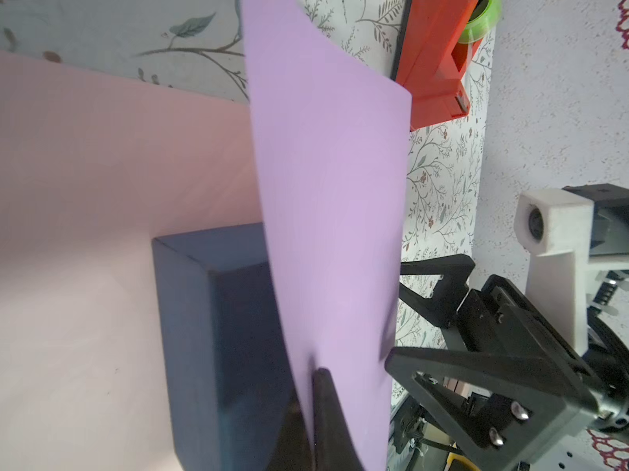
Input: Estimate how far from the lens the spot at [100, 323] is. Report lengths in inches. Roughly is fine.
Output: approximately 5 inches
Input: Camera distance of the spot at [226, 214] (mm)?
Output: approximately 158 millimeters
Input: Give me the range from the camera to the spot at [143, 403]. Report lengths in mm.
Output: approximately 140 millimeters
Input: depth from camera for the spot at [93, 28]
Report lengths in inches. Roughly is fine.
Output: approximately 4 inches
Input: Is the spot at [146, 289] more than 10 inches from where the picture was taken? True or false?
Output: false
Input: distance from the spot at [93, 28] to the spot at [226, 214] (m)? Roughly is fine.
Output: approximately 0.09 meters
